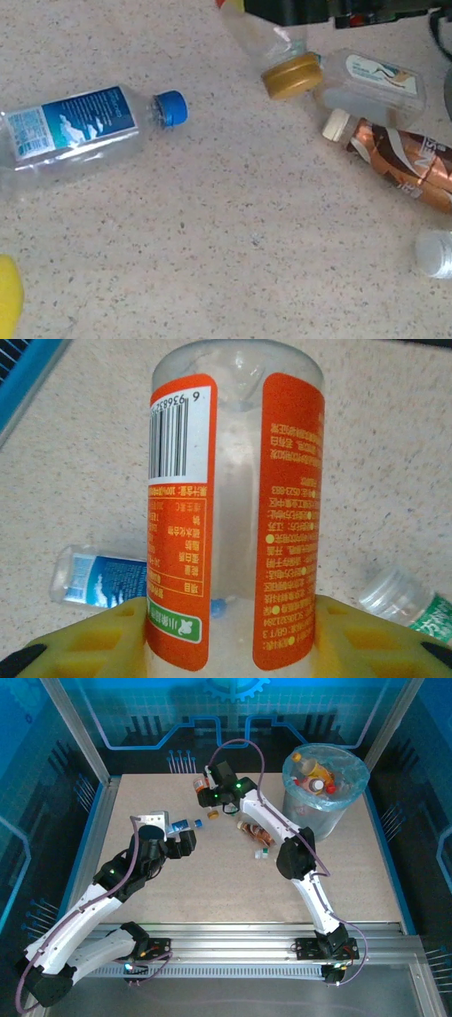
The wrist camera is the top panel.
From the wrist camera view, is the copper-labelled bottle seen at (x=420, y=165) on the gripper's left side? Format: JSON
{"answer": false}

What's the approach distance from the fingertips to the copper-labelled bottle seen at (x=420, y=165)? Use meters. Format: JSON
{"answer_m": 0.281}

